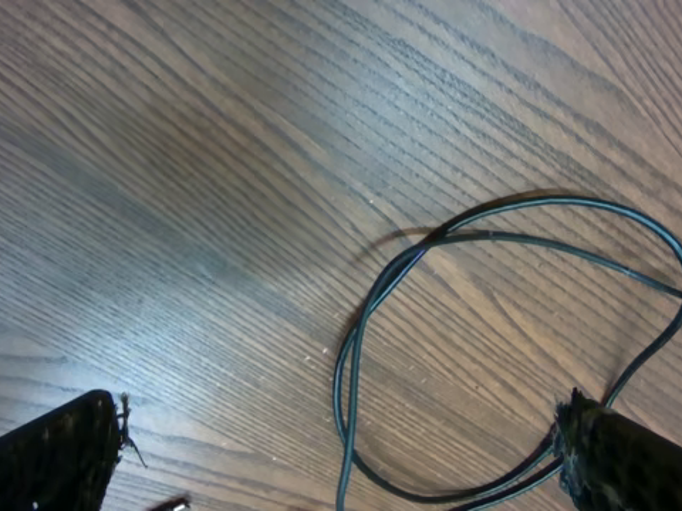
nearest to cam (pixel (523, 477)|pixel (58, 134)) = pixel (58, 134)
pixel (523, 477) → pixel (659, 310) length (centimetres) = 14.6
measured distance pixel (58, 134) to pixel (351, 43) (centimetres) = 13.4
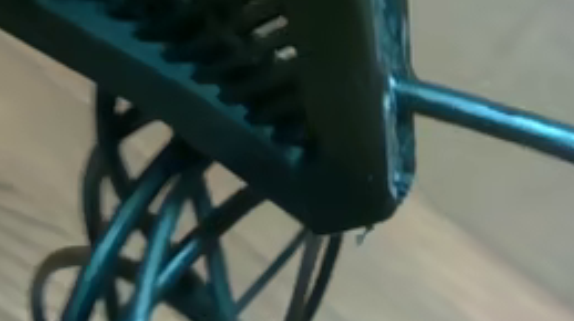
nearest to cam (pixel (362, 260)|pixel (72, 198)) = pixel (72, 198)
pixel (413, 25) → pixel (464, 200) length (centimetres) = 13.2
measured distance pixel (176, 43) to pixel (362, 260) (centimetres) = 38.0
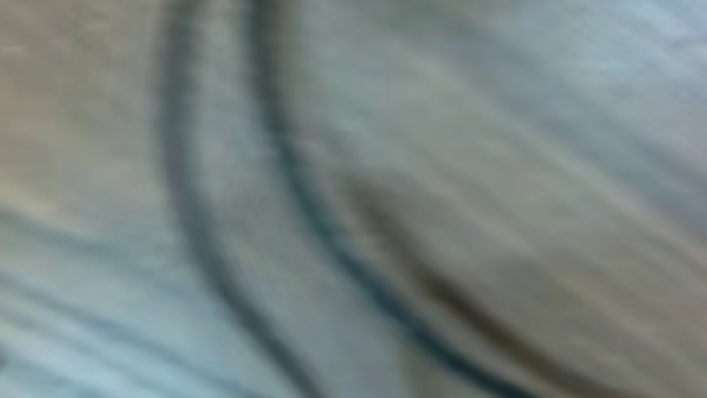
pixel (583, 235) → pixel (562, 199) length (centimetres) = 1.0
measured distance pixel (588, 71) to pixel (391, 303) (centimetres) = 6.7
